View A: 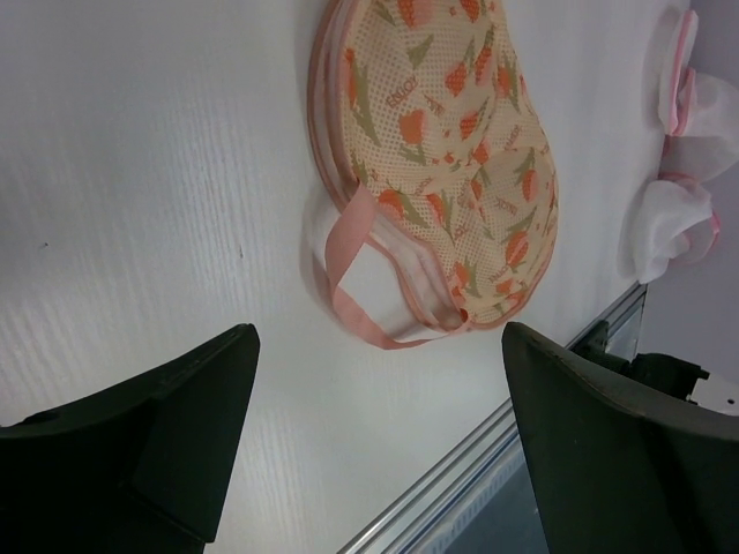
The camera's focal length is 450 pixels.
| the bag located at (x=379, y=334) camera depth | 331 millimetres |
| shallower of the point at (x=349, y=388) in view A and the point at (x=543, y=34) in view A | the point at (x=349, y=388) in view A |
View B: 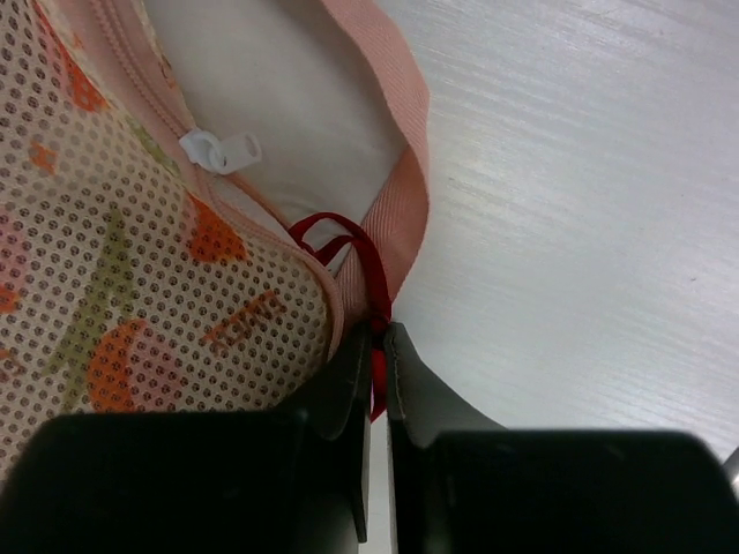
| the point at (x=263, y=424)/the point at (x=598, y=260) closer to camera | the point at (x=263, y=424) |
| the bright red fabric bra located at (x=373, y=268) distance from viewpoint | 136 millimetres |
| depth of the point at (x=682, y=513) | 30 millimetres |
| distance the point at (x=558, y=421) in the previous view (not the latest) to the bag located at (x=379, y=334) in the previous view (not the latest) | 231 millimetres |
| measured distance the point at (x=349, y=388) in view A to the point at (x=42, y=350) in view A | 190 millimetres |
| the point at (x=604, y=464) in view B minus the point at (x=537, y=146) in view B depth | -95 millimetres |
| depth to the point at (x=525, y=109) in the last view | 123 millimetres |
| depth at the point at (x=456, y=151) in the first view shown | 309 millimetres |
